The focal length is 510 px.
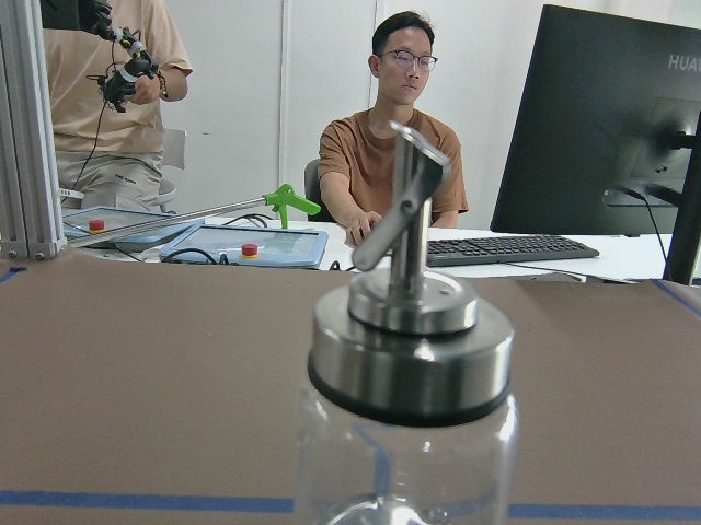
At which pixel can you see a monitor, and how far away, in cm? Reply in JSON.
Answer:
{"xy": [615, 121], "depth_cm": 74.1}

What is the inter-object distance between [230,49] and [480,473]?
2.519 meters

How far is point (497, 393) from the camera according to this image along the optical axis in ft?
0.356

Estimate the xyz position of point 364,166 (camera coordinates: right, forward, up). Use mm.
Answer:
(39, 1614, 300)

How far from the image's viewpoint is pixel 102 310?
1.655ft

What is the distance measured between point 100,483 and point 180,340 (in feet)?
0.583

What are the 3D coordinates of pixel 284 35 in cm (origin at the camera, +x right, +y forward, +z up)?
(-31.0, 232.4, 103.6)

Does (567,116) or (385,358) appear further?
(567,116)

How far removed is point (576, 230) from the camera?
80.6 centimetres

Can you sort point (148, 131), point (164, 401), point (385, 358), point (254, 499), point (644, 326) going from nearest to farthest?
point (385, 358)
point (254, 499)
point (164, 401)
point (644, 326)
point (148, 131)

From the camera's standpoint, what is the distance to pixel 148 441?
0.324 m

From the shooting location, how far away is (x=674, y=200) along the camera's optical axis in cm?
82.7

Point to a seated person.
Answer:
[389, 141]

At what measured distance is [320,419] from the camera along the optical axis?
120 millimetres

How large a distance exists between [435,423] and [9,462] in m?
0.304

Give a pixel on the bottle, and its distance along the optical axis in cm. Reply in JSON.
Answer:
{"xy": [409, 372], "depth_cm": 10.6}

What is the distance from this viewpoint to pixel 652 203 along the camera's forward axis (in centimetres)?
82.5

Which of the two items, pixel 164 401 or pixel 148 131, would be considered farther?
pixel 148 131

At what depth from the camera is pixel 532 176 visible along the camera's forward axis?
745 mm

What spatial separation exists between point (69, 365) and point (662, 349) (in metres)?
0.542
